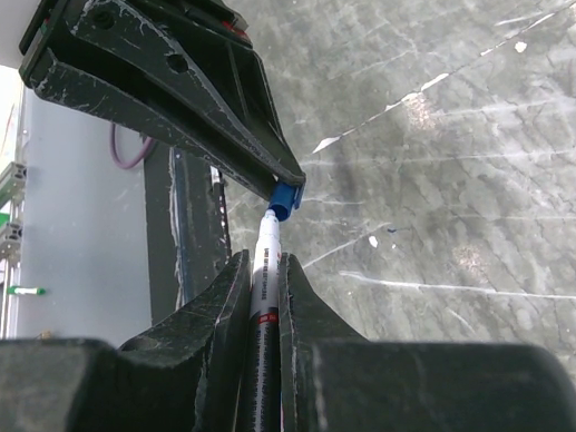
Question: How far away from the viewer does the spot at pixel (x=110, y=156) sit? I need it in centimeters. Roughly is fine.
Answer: 56 centimeters.

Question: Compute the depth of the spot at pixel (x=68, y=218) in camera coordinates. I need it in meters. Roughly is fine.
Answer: Depth: 0.62 meters.

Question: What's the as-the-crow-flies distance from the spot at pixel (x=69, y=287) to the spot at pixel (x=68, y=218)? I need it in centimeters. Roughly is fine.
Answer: Best guess: 10 centimeters.

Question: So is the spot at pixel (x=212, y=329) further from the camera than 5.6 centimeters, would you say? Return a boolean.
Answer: true

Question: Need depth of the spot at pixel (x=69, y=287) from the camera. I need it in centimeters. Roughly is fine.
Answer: Maybe 57 centimeters.

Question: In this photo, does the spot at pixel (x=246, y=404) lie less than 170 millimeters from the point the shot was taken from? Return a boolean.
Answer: true

